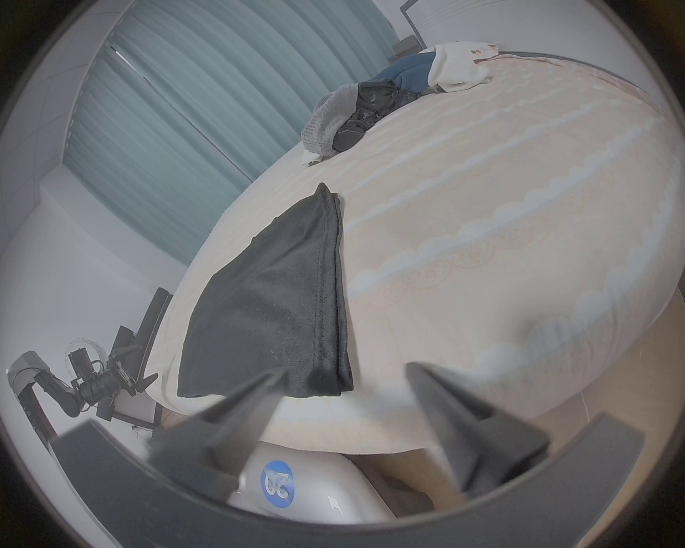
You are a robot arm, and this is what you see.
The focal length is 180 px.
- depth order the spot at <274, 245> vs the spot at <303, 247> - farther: The spot at <274, 245>
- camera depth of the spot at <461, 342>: 78 millimeters
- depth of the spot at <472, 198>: 115 millimeters
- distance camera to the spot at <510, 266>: 79 millimeters
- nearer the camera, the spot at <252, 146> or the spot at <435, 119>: The spot at <435, 119>
